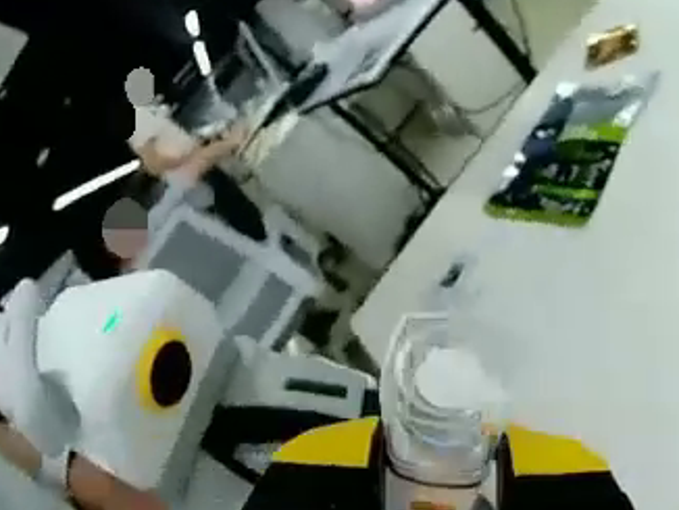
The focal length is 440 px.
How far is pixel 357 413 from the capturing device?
0.538 ft

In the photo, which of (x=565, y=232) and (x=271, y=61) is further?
(x=271, y=61)

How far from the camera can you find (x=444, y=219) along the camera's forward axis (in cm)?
39.9

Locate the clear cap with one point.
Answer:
(436, 413)

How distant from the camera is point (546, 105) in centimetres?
36.8

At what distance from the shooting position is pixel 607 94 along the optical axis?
299 millimetres

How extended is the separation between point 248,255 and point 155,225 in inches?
11.53

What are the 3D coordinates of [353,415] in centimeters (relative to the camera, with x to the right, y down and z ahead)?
(0.3, 6.2, 16.4)

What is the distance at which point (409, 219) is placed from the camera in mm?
1805

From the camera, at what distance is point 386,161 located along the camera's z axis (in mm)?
1708

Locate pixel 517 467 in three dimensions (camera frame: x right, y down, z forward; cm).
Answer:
(3.4, 4.4, 7.7)

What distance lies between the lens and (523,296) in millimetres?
266

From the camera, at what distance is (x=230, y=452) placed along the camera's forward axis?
0.503ft

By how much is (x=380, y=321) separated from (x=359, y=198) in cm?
137.2

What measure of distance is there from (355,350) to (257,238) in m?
0.63

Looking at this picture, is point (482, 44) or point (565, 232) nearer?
point (565, 232)

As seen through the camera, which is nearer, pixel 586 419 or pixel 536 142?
pixel 586 419

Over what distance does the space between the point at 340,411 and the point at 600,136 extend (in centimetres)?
27.2
